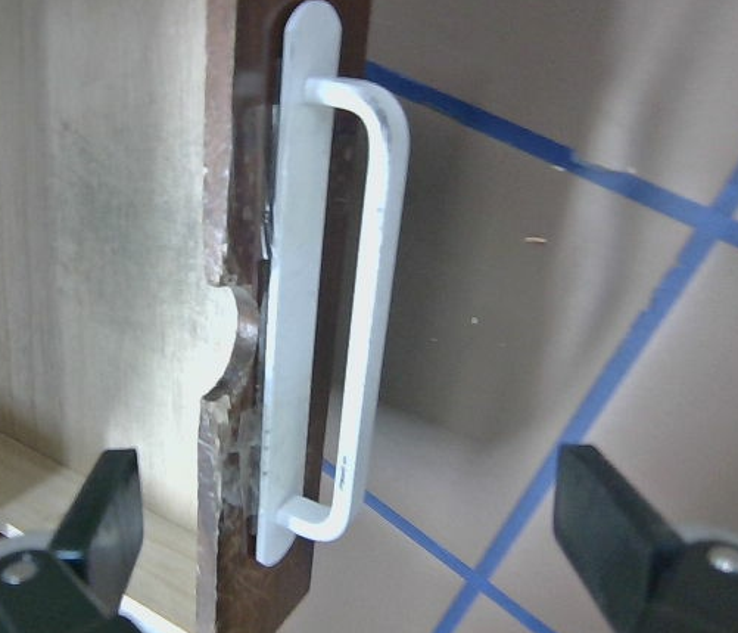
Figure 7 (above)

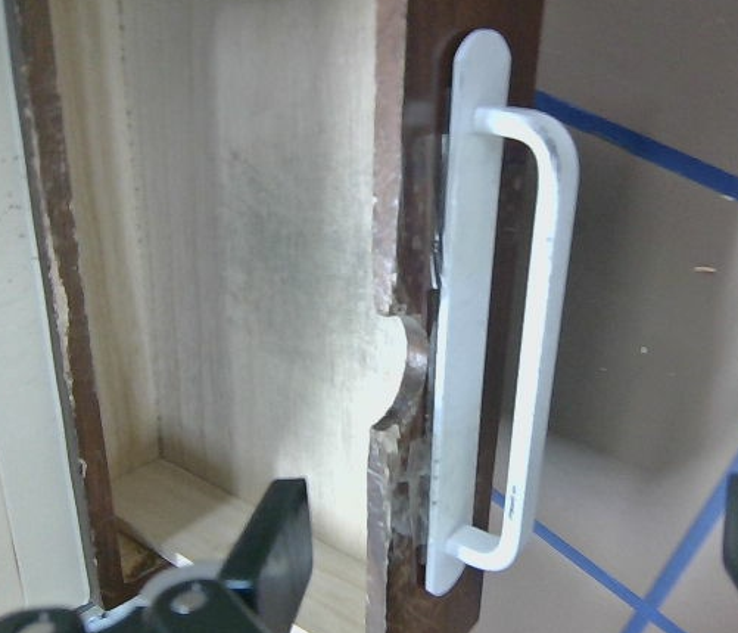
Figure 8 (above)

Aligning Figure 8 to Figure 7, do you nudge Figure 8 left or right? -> left
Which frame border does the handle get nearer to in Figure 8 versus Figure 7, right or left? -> right
